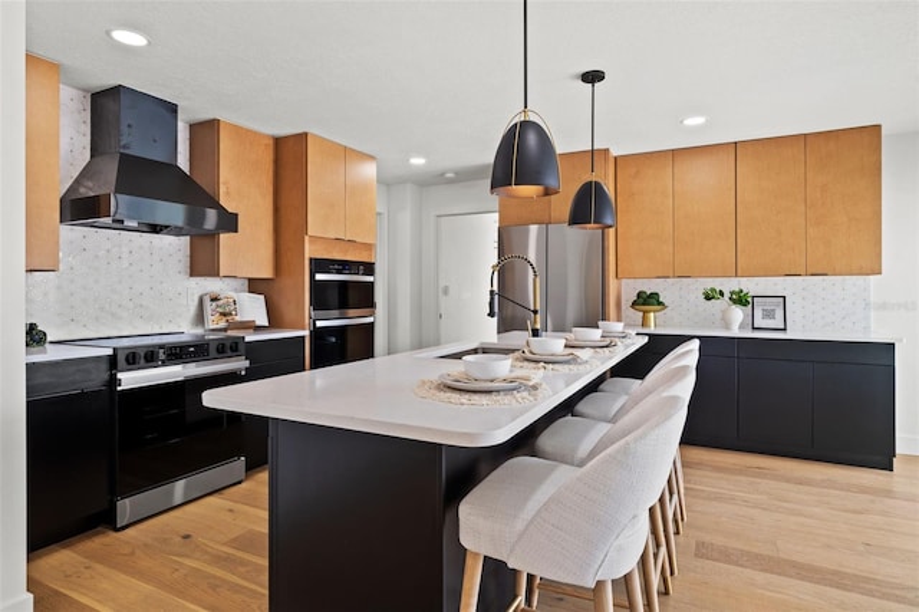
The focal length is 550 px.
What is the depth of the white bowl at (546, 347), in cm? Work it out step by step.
Endpoints: (527, 346), (565, 346)
Real size ~ 15.4 cm
Apparent size = 565 - 527 = 38 px
Depth = focal length * real size / apparent size = 550 * 15.4 / 38 = 222.9 cm
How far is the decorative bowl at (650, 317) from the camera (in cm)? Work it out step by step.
Endpoints: (630, 307), (666, 307)
Real size ~ 30.2 cm
Apparent size = 666 - 630 = 36 px
Depth = focal length * real size / apparent size = 550 * 30.2 / 36 = 461.4 cm
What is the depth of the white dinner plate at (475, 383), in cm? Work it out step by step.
Endpoints: (438, 379), (523, 386)
Real size ~ 23.9 cm
Apparent size = sqrt((523 - 438)**2 + (386 - 379)**2) = 85 px
Depth = focal length * real size / apparent size = 550 * 23.9 / 85 = 154.6 cm
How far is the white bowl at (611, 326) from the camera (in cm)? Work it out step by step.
Endpoints: (598, 326), (624, 327)
Real size ~ 16.6 cm
Apparent size = sqrt((624 - 598)**2 + (327 - 326)**2) = 26 px
Depth = focal length * real size / apparent size = 550 * 16.6 / 26 = 351.2 cm
